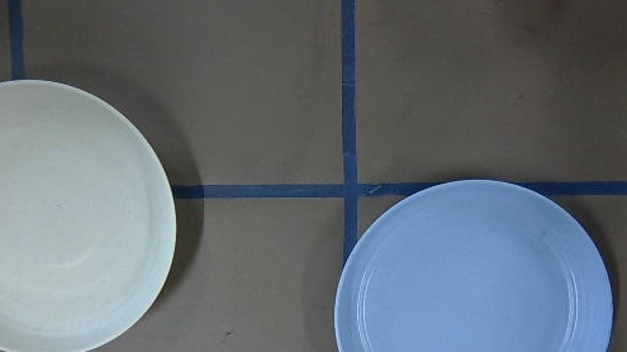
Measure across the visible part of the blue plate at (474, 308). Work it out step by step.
Actual span ≈ 20.3 cm
Edges: (335, 315), (611, 315)
Span in pixels = 611 - 335 = 276 px
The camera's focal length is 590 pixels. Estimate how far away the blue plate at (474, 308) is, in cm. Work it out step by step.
Distance from the camera = focal length * actual span / span in pixels = 590 * 20.3 / 276 = 43.4 cm
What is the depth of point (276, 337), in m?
0.457
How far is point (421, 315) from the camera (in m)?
0.449
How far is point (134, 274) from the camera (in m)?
0.445
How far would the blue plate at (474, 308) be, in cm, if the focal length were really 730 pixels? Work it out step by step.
Distance from the camera = focal length * actual span / span in pixels = 730 * 20.3 / 276 = 53.7 cm
